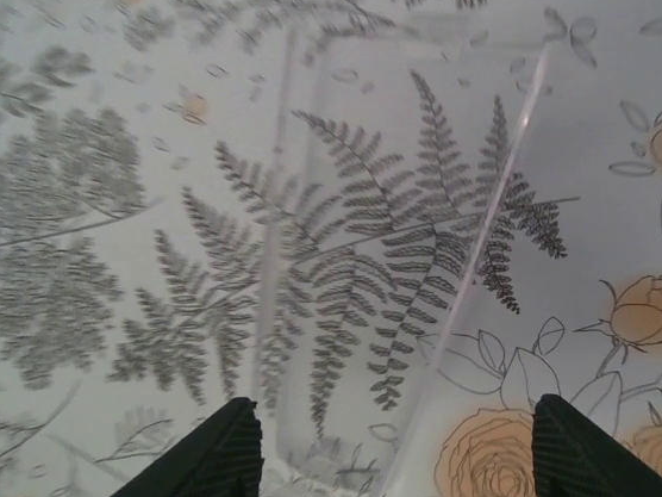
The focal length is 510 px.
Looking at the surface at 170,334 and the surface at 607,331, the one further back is the surface at 170,334.
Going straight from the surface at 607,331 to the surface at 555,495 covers 0.060 meters.
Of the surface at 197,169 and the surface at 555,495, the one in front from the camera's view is the surface at 555,495.
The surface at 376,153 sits 0.157 meters from the camera.
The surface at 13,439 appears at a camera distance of 0.201 meters.
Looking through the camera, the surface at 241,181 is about 0.176 meters away.
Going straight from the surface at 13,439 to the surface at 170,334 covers 0.078 meters.
